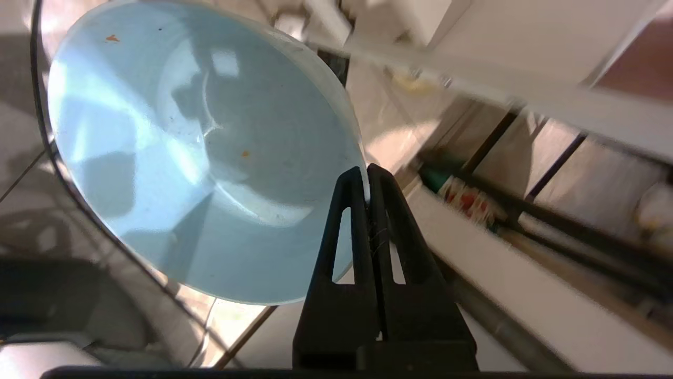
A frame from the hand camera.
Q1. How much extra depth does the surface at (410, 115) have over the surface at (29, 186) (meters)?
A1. 0.366 metres

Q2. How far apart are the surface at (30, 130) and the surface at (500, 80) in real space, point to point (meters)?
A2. 0.560 metres

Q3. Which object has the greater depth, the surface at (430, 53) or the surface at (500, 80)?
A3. the surface at (430, 53)

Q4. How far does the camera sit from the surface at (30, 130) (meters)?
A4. 0.437 metres

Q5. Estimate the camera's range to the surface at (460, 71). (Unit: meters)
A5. 0.304 metres

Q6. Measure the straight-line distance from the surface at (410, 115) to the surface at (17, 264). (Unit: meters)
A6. 0.792 metres

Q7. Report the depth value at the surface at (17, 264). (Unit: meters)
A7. 0.488 metres

